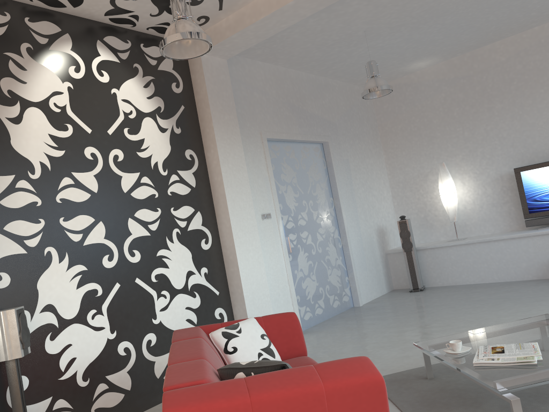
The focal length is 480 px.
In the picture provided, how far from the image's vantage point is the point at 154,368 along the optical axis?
419 centimetres

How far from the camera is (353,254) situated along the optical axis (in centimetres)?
709

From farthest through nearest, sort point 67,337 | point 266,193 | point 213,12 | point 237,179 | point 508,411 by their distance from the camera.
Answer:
1. point 266,193
2. point 237,179
3. point 213,12
4. point 67,337
5. point 508,411

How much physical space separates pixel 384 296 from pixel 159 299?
13.6 feet

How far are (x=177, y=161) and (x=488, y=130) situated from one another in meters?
5.02

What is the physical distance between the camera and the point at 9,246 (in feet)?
11.4

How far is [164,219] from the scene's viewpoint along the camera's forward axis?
4.56 m

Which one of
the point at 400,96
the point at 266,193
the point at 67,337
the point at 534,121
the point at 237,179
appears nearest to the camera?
the point at 67,337

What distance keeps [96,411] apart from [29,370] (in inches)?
25.4

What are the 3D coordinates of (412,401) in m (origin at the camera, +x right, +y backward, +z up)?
(0.93, -3.21, -1.32)

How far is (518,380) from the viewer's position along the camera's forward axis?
8.25 ft

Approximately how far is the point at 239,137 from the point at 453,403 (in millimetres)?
3393

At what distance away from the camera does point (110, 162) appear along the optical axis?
4.22 metres

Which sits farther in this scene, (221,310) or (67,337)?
(221,310)

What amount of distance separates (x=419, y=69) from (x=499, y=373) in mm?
6221

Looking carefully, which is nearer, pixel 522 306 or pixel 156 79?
pixel 156 79

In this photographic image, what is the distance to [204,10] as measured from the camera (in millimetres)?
4550

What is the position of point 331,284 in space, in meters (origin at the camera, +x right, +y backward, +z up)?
(0.79, -6.66, -1.10)

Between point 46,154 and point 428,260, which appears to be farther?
point 428,260

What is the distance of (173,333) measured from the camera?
3282 mm

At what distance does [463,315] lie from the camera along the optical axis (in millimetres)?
5315

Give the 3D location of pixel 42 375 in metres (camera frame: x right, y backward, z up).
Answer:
(-1.70, -3.48, -1.24)

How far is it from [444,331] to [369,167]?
370 centimetres
